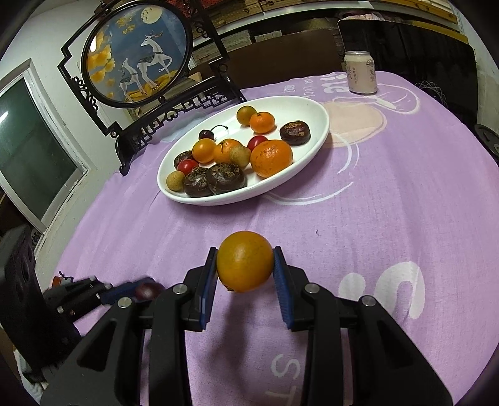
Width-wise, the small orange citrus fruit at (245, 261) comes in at 33 mm.
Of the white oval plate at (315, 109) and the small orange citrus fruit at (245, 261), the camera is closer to the small orange citrus fruit.
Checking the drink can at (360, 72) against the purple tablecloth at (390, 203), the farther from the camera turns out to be the drink can.
